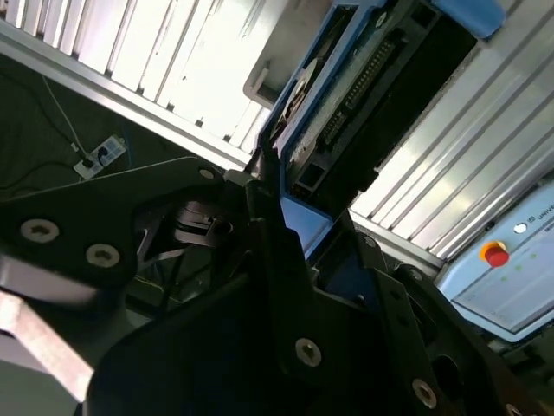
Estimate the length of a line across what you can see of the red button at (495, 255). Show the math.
True span ≈ 3.0 cm
Opposite edges: (487, 249), (504, 263)
Apparent span = sqrt((504 - 487)^2 + (263 - 249)^2) = 22 px
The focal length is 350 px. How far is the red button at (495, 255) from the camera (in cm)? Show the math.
Depth = focal length * true span / apparent span = 350 * 3.0 / 22 = 47.7 cm
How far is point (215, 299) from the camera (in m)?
0.074
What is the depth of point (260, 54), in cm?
39.3
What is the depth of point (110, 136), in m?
1.285
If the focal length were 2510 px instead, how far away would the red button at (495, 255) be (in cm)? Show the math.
Depth = focal length * true span / apparent span = 2510 * 3.0 / 22 = 342.3 cm
